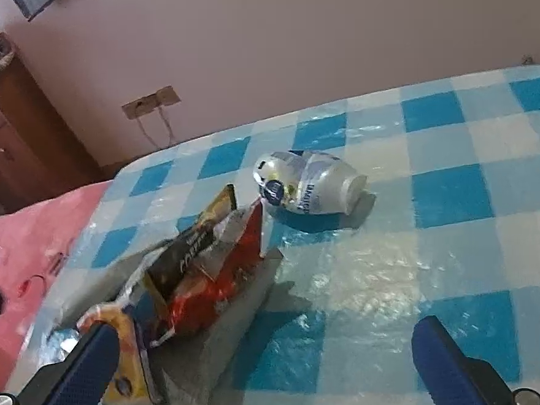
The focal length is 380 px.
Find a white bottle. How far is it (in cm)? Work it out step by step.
Location: (305, 182)
Edge pixels: (256, 182), (366, 182)
Span in the image = 366 - 256 = 110 px
Real span ~ 8.8 cm
Depth = focal length * real span / span in the image = 380 * 8.8 / 110 = 30.4 cm
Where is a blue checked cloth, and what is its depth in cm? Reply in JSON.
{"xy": [516, 221], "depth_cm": 20.9}
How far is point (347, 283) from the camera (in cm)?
24.1
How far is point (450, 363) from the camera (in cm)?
8.8
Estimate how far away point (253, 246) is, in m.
0.233
